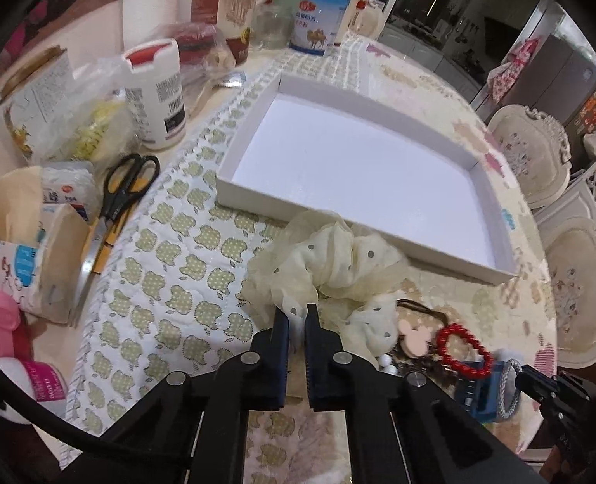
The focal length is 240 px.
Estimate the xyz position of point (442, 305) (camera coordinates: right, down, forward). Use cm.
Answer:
(13.7, 5.9, 19.1)

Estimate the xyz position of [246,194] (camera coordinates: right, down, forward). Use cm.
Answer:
(-3.7, -3.4, 16.6)

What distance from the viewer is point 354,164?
24.0 cm

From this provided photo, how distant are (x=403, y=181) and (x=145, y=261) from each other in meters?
0.27

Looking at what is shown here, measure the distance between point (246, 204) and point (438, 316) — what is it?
19.2 centimetres

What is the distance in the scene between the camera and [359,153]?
0.25m

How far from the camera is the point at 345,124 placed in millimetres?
274

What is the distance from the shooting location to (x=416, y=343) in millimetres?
156

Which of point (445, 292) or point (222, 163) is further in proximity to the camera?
point (445, 292)

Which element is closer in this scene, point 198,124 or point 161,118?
point 161,118

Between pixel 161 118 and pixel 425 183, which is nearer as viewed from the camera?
pixel 161 118

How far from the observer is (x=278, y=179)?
210mm

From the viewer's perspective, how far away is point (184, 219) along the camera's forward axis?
0.17 meters

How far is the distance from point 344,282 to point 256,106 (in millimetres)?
193

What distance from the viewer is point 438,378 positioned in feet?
0.51

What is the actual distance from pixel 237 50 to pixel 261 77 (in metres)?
0.08

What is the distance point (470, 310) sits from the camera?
0.20 metres

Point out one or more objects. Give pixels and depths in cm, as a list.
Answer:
- cream scrunchie (328,258): 14.0 cm
- white box (487,271): 19.0 cm
